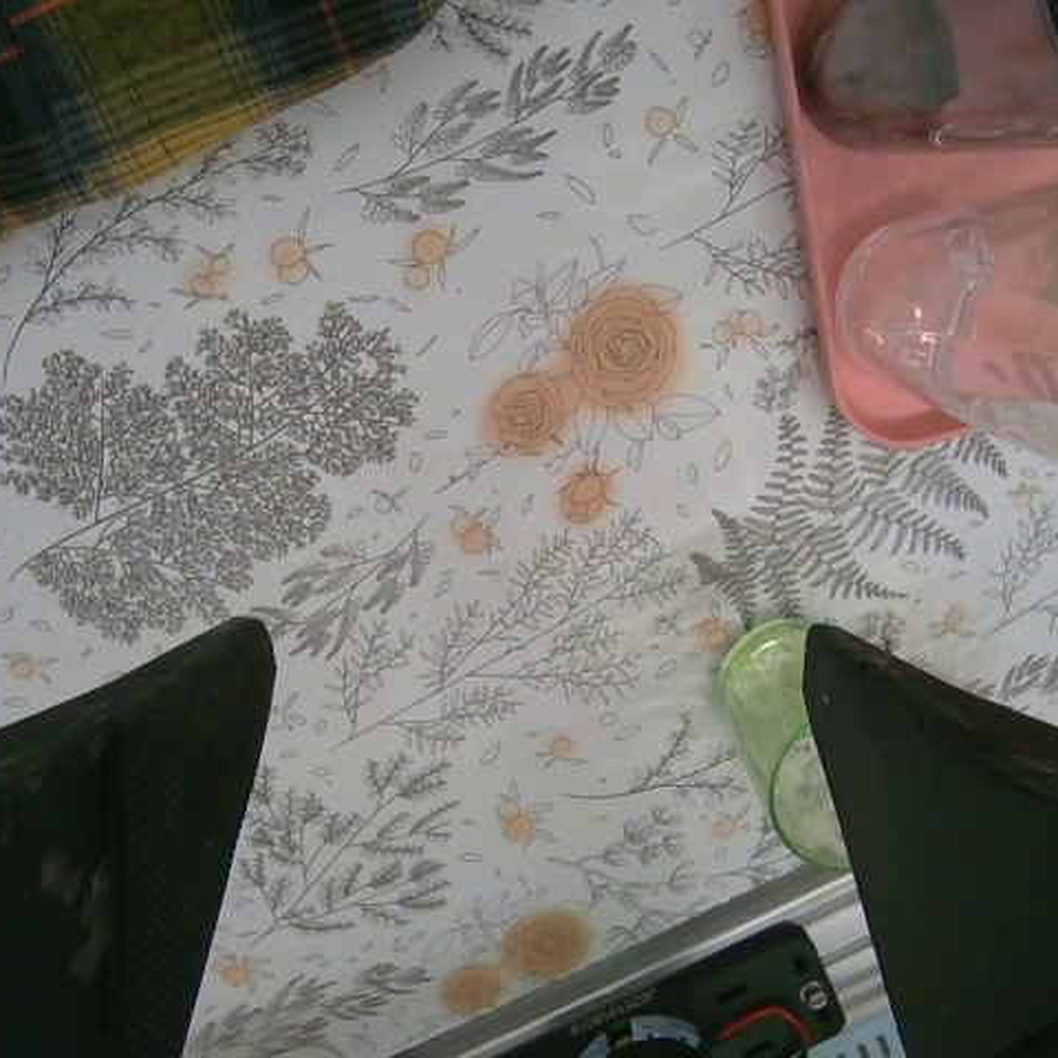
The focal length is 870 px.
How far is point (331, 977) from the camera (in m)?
0.38
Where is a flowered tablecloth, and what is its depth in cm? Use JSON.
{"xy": [382, 441], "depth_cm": 31.4}
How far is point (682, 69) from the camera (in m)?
0.29
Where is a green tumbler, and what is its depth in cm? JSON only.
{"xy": [774, 706], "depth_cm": 30.0}
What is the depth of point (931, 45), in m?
0.21
